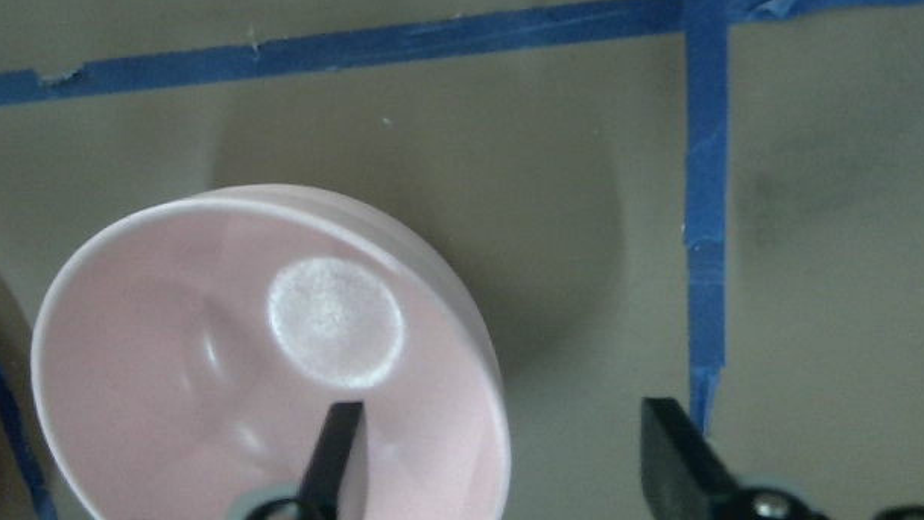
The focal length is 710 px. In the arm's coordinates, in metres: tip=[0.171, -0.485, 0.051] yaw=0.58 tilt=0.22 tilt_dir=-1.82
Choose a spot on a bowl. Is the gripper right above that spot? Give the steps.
Bowl: at (201, 332)
Going straight down, the gripper lands at: (518, 337)
Error right in the image: about -0.095 m
Error up in the image: about 0.000 m
Image right, in the arm's axes = (cos(yaw), sin(yaw)) = (cos(0.58), sin(0.58)) = (0.836, 0.548)
Image up, in the arm's axes = (-sin(yaw), cos(yaw)) = (-0.548, 0.836)
Move = error right * image right + error up * image up = -0.095 * (0.836, 0.548) + 0.000 * (-0.548, 0.836) = (-0.079, -0.052) m
Target = tip + move = (0.171, -0.485) + (-0.079, -0.052) = (0.092, -0.537) m
Length of the move = sqrt((-0.079)^2 + (-0.052)^2) = 0.095 m
Lined up (within 0.02 m)? 0.095 >= 0.02, so no
